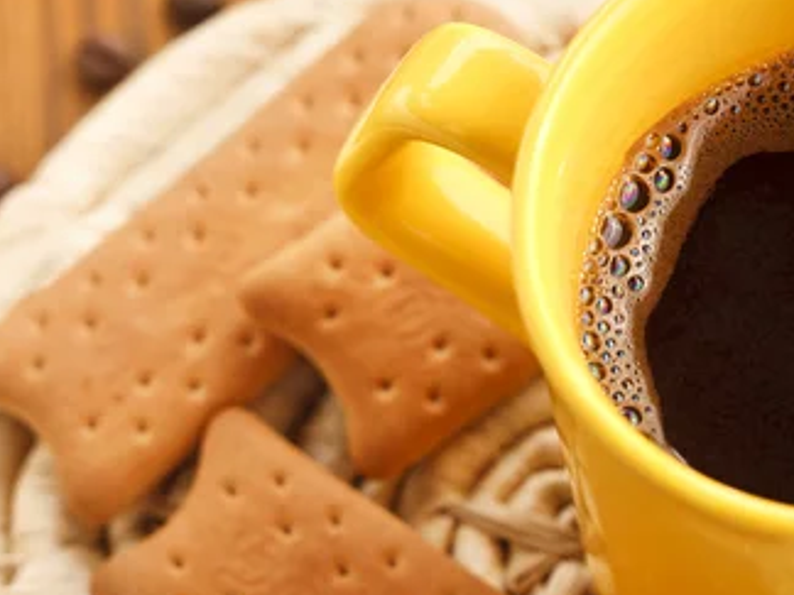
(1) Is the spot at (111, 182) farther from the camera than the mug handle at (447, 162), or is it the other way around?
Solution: spot at (111, 182)
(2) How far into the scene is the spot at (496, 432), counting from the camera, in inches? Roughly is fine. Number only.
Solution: 20
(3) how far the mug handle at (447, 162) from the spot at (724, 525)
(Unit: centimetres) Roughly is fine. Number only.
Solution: 7
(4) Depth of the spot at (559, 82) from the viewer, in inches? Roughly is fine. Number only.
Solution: 16
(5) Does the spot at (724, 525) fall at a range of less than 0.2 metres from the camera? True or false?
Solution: False
